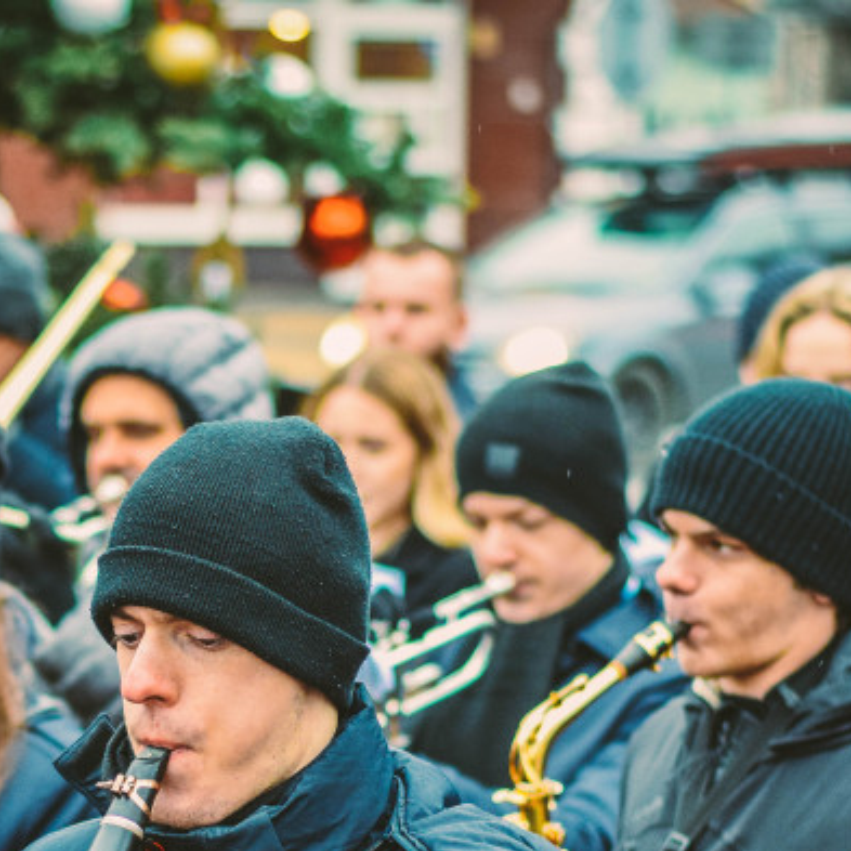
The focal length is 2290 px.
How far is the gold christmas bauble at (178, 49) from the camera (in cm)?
650.0
